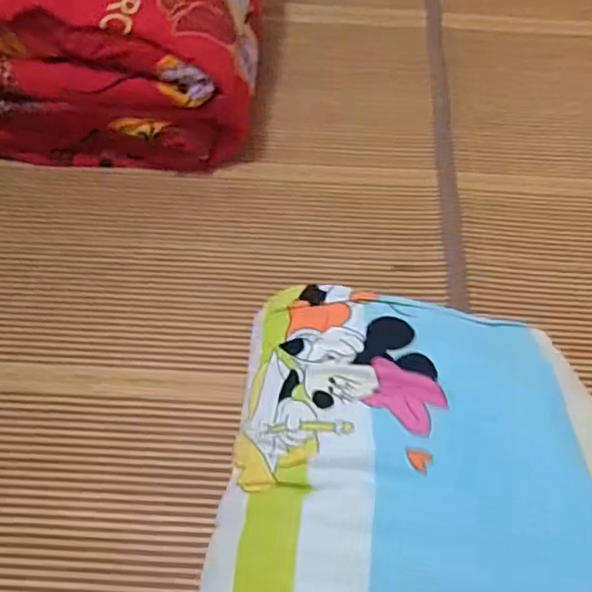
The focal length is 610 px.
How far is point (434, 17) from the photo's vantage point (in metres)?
1.099

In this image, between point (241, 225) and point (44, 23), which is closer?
point (44, 23)

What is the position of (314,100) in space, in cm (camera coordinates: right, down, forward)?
(3.3, -32.1, 101.5)

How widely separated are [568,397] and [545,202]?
0.456m

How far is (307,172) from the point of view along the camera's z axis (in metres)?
0.938

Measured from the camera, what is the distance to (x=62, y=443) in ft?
2.655

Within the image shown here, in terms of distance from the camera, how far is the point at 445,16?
109.5cm

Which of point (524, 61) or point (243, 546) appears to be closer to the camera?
point (243, 546)

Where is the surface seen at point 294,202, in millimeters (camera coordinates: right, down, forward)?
(0, -141, 934)

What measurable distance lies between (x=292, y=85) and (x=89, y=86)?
33.7 cm

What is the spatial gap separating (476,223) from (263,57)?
0.477 m

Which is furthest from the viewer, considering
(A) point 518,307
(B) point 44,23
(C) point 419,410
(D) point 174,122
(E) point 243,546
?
(A) point 518,307

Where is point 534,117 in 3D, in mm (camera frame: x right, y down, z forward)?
(381, -284, 964)

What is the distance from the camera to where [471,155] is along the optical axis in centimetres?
93.8

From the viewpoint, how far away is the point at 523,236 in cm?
92.5

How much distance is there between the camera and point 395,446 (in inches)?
18.41

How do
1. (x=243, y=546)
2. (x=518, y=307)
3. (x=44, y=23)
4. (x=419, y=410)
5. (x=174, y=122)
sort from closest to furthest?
1. (x=243, y=546)
2. (x=419, y=410)
3. (x=44, y=23)
4. (x=174, y=122)
5. (x=518, y=307)

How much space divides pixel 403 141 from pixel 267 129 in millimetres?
214

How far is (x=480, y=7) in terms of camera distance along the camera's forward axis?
3.628 feet

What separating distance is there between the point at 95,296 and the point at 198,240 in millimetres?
165

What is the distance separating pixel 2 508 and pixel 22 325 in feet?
0.775

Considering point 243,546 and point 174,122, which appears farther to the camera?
point 174,122

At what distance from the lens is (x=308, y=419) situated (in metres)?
0.494
